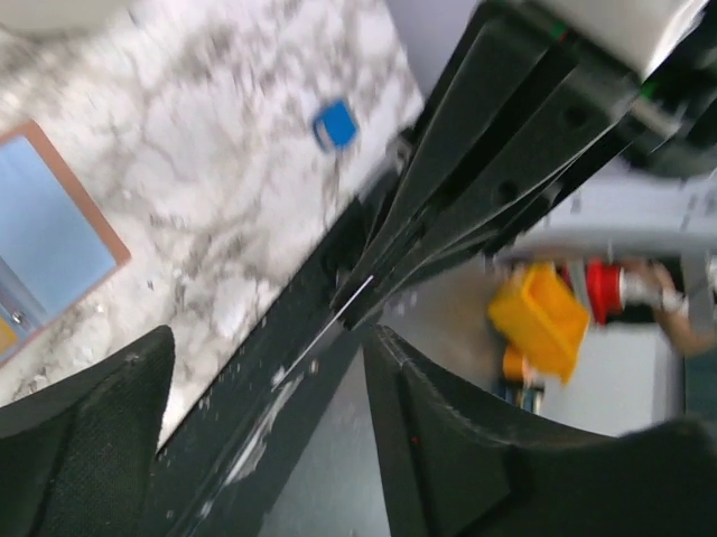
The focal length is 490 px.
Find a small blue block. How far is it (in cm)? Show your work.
Pixel: (332, 125)
Opposite edges: (324, 108), (345, 147)
Apparent size = √((345 − 324)² + (147 − 108)²) = 44 px
True size ≈ 4.6 cm
Depth = focal length × true size / apparent size = 490 × 4.6 / 44 = 51.2 cm
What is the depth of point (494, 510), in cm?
5.9
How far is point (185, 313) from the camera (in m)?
0.370
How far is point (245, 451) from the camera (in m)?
0.402
